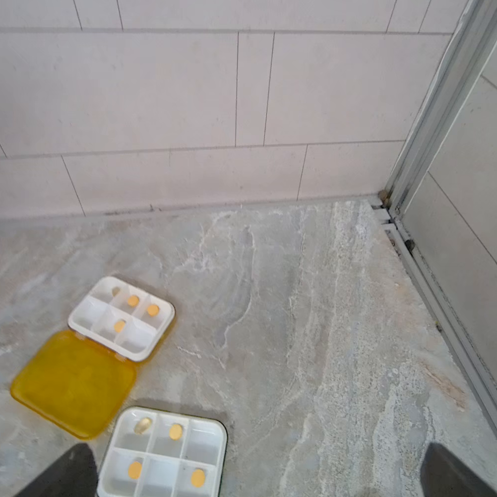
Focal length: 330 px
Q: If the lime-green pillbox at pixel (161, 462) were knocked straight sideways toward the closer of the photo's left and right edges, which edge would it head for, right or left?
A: Left.
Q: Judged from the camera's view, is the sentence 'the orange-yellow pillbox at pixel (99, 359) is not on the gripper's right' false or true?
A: True.
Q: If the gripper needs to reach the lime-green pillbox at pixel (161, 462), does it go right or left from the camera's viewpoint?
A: Left.
